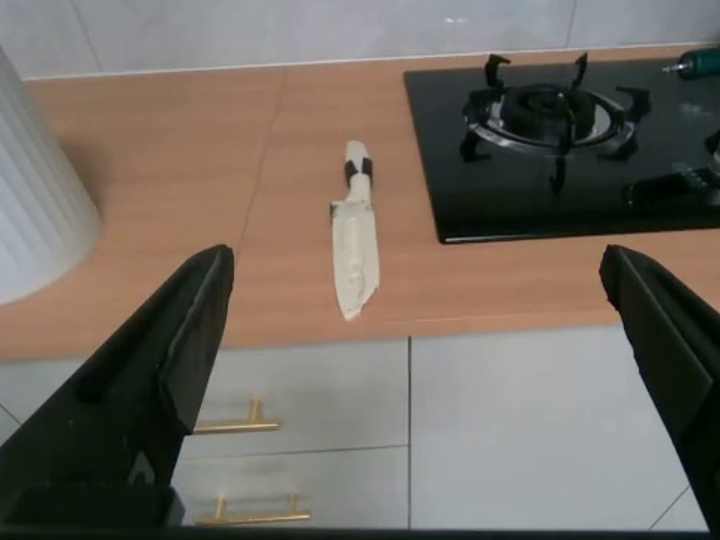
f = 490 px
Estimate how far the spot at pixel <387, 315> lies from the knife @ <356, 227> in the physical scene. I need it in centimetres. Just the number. 8.6
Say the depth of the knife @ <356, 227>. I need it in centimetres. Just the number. 40.9
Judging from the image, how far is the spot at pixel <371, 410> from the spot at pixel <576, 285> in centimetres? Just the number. 24.3
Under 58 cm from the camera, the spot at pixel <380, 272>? yes
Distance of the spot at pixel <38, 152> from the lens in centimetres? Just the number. 42.4
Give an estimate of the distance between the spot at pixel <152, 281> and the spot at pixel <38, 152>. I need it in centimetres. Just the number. 15.2
